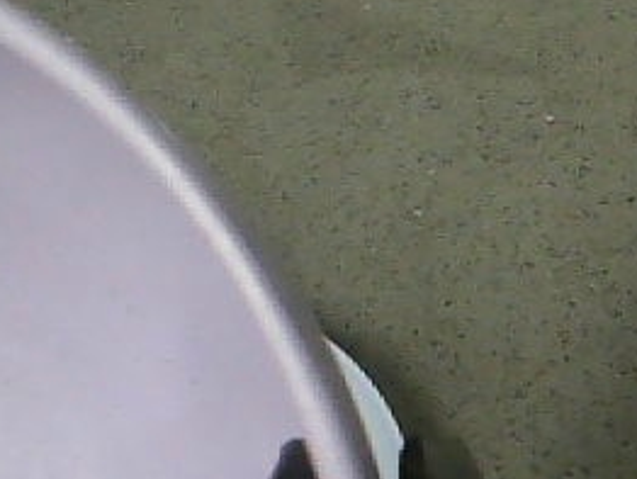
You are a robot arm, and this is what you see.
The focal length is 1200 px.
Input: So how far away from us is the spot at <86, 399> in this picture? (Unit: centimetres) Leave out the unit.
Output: 15.1
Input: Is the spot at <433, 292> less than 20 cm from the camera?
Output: no
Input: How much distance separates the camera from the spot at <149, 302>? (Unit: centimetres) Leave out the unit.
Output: 14.0
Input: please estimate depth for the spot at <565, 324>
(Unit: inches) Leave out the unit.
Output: 18.7
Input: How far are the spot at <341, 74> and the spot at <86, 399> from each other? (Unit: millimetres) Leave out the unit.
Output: 459
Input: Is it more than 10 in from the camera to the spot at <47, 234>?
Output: no
